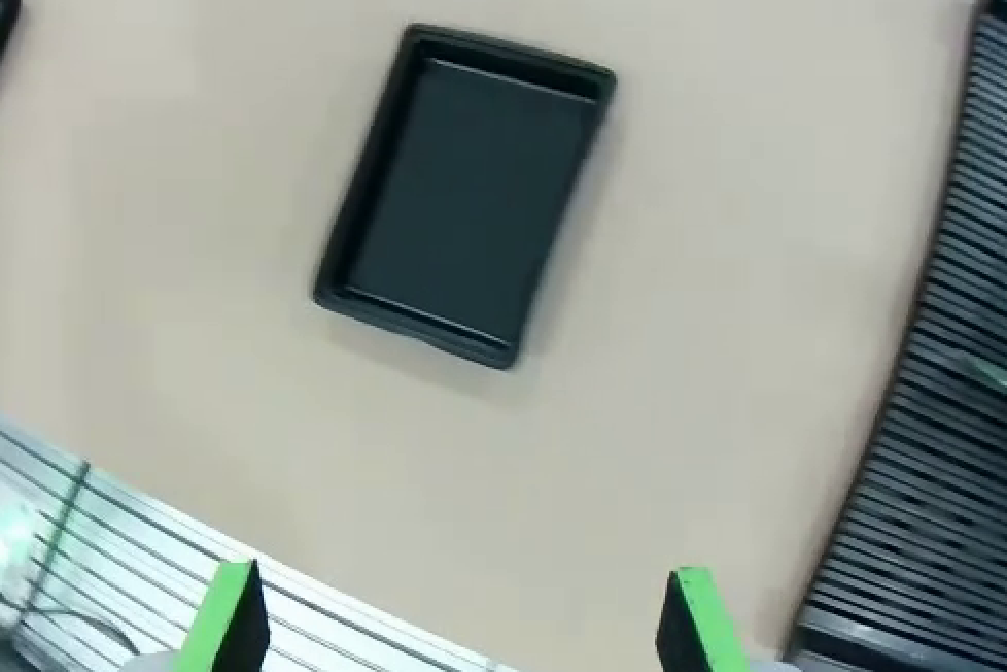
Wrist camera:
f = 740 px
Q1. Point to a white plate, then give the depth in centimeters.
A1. I don't see a white plate.

